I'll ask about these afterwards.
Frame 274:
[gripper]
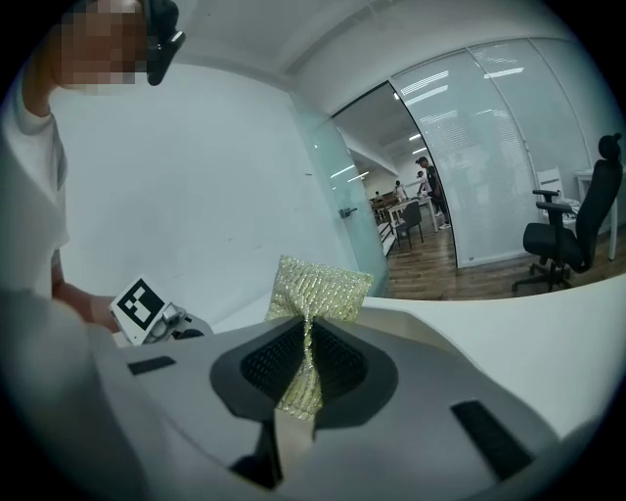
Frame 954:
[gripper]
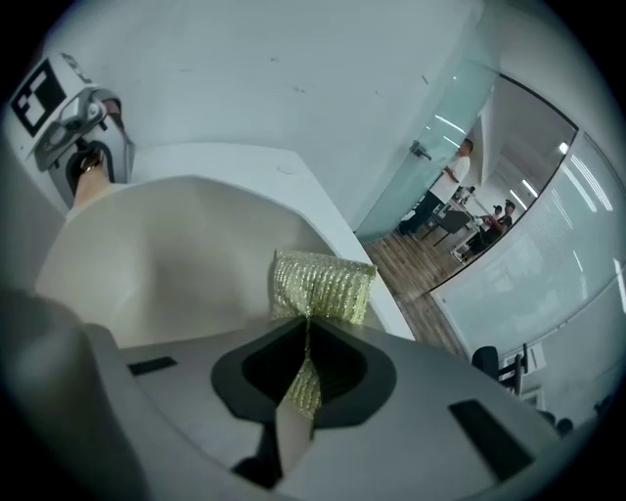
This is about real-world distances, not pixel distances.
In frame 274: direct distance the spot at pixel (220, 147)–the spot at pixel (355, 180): 152.2 cm
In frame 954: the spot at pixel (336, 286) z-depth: 11.4 cm
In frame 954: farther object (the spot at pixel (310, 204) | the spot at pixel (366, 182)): the spot at pixel (366, 182)
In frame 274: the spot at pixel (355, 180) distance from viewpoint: 171.9 cm
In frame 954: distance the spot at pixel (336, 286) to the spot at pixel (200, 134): 64.4 cm
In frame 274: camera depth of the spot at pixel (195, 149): 56.9 cm
